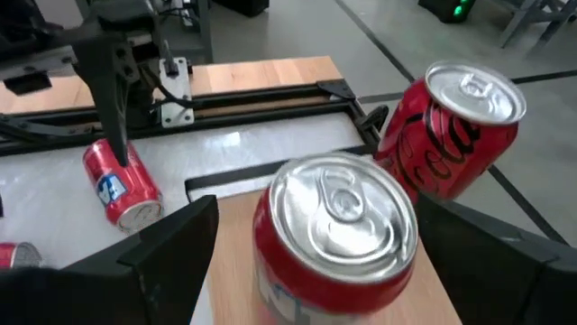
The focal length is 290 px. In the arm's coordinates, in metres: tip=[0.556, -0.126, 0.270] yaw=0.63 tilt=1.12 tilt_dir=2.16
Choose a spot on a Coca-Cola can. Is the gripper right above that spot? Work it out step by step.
Coca-Cola can: pixel (455, 126)
Spot straight below the gripper: (315, 211)
Gap right in the image ≈ 0.077 m
Gap up in the image ≈ 0.056 m
Image right, in the arm's axes = (cos(yaw), sin(yaw)) = (cos(0.63), sin(0.63)) = (0.808, 0.589)
Image up, in the arm's axes = (-sin(yaw), cos(yaw)) = (-0.589, 0.808)
Move = gap right × image right + gap up × image up = 0.077 × (0.808, 0.589) + 0.056 × (-0.589, 0.808) = (0.029, 0.091) m
Target = tip + move = (0.556, -0.126) + (0.029, 0.091) = (0.585, -0.035) m
Distance to move = √(0.029² + 0.091²) = 0.096 m
Lined up (within 0.02 m)? 0.096 ≥ 0.02, so no
